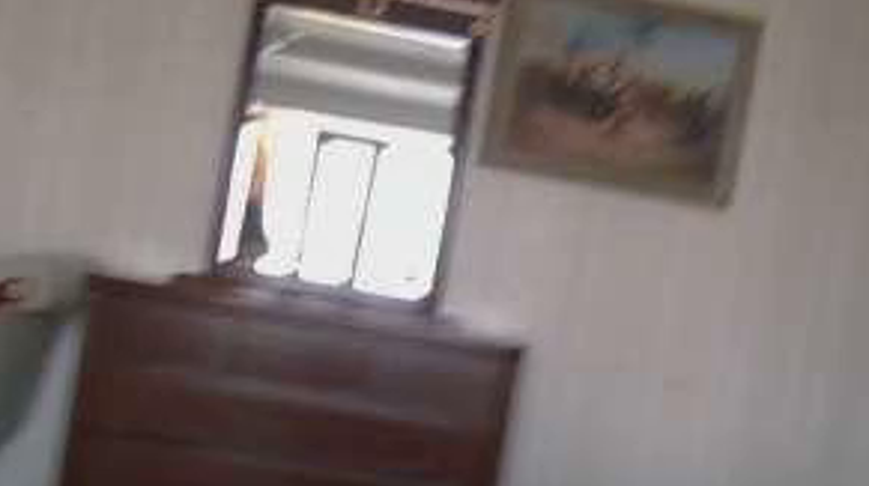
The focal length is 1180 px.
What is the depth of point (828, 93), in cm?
369.3
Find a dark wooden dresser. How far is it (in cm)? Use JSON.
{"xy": [231, 395], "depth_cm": 304.6}
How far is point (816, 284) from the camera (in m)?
3.702
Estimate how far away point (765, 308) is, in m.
3.683
